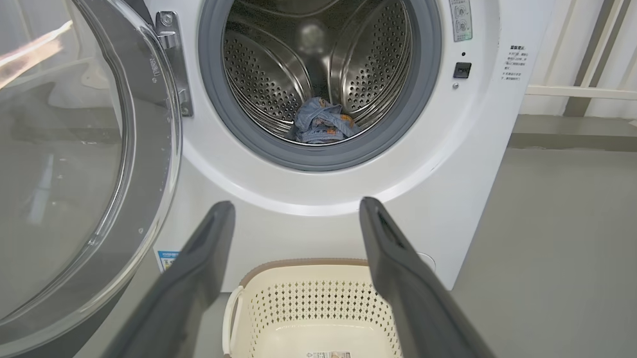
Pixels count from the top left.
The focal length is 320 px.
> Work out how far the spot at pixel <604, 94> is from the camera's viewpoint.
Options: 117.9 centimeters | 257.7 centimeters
117.9 centimeters
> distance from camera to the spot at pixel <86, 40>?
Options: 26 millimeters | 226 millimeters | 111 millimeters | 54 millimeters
226 millimeters
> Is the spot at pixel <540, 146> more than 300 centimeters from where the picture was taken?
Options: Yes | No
No
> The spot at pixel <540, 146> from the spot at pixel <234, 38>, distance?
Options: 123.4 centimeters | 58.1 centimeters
123.4 centimeters
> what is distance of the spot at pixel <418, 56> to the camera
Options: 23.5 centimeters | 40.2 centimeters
40.2 centimeters
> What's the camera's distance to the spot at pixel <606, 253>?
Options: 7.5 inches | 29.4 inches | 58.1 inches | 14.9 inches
29.4 inches
